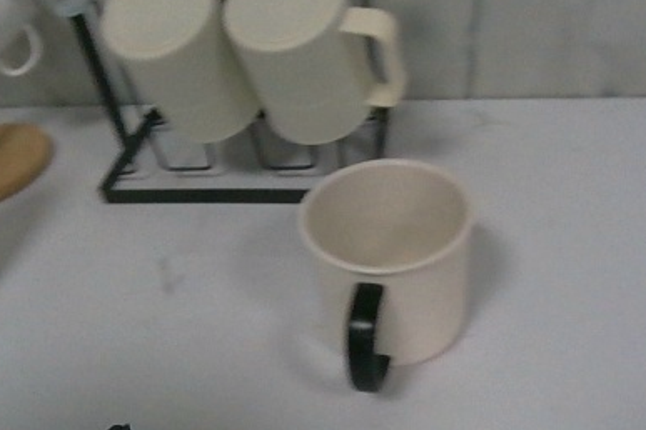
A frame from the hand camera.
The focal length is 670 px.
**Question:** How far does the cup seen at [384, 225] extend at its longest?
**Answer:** 11.9 cm

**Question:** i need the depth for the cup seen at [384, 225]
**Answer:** 41.9 cm

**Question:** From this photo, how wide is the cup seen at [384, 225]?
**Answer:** 8.0 cm

